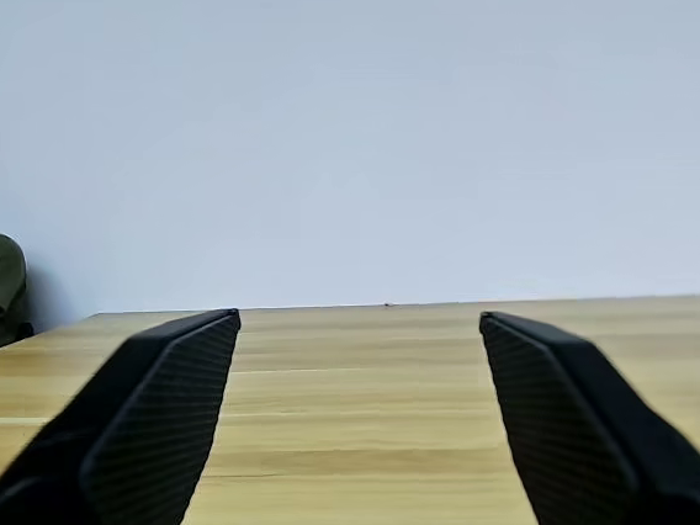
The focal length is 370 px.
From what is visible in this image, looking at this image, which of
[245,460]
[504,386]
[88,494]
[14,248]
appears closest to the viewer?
[88,494]

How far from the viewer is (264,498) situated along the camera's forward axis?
284 mm

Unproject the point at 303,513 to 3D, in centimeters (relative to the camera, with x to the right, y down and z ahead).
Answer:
(-3.5, 18.8, 27.0)

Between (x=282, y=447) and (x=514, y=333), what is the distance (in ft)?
1.075

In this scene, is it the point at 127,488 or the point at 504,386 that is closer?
the point at 127,488

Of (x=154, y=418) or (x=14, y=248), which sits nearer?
(x=154, y=418)

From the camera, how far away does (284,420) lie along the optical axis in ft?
1.291

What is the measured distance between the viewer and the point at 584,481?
0.183ft

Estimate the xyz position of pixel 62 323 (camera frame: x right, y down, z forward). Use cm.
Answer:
(-67.2, 14.3, 85.8)

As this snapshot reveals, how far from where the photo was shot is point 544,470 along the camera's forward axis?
6.8 centimetres

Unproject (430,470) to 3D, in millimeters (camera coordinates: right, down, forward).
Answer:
(70, 181, 317)

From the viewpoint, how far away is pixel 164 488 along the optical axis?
0.208 ft

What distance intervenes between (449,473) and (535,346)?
0.296m

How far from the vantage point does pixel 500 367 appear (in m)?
0.089

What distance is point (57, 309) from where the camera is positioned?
0.854 m

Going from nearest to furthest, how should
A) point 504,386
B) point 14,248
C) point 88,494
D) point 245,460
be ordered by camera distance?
1. point 88,494
2. point 504,386
3. point 245,460
4. point 14,248

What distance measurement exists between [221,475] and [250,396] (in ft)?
0.445

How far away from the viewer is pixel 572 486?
0.192 ft

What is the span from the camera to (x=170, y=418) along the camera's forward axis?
2.59 inches

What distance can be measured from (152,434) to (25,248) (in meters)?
1.037

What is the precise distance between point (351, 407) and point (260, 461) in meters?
0.124

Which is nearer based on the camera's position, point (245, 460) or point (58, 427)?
point (58, 427)
